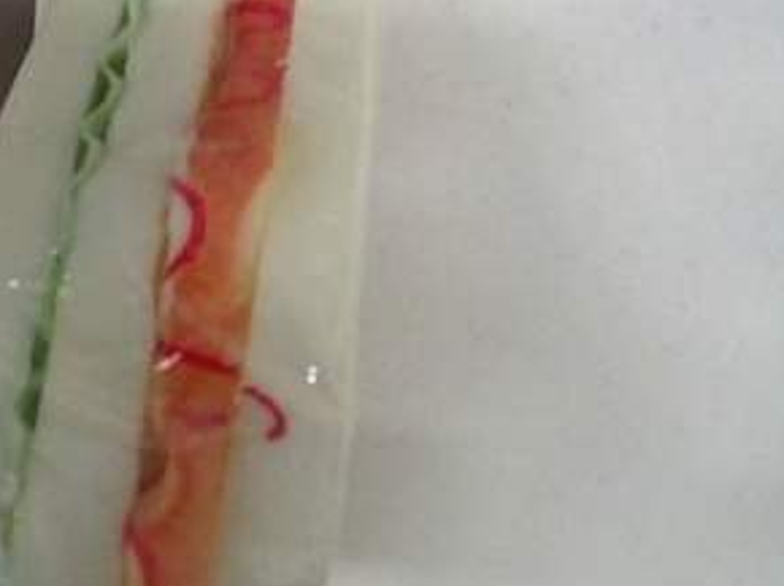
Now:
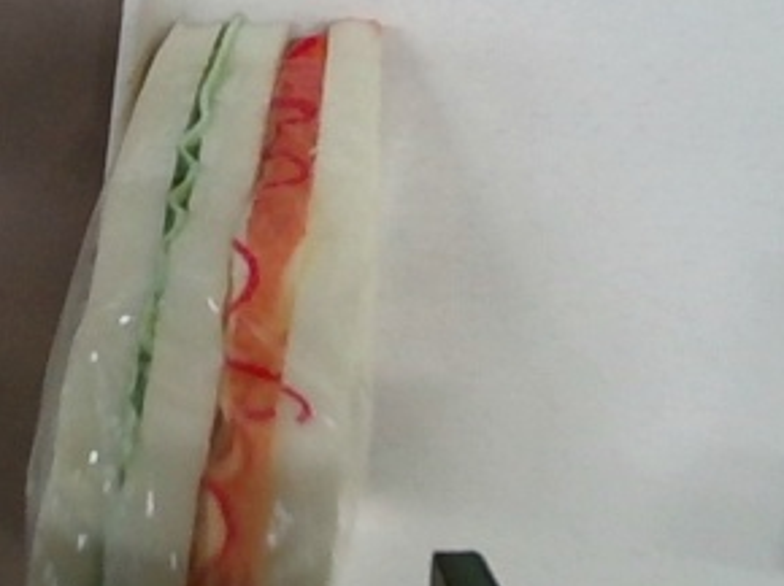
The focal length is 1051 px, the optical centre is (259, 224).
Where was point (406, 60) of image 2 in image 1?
out of view
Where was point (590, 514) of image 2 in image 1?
[651, 508]
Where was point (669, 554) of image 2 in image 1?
[749, 554]
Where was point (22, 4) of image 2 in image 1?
out of view
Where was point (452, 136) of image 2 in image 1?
[466, 43]
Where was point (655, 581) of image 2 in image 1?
out of view
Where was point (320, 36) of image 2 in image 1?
out of view
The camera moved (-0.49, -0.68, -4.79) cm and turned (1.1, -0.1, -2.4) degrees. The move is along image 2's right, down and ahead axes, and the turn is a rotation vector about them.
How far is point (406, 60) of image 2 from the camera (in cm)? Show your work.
In image 1: out of view, so can't triangulate
Estimated depth ≈ 22.7 cm
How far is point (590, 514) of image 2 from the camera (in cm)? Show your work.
In image 1: (651, 508)
Lens distortion: small
Corrected for the turn = (651, 508) rotated by (-1.1, 0.1, 2.4) degrees = (643, 546)
Parallax in x = 643 − 590 = 53 px
Pixels from centre = 643 − 259 = 384 px
Depth = (focal length × move right − pixels from centre × move ahead) / parallax = (1051 × (-0.49) − 384 × (-4.79)) / 53 = (-514.99 − (-1839.36)) / 53 = 1324.37 / 53 = 25.0 cm
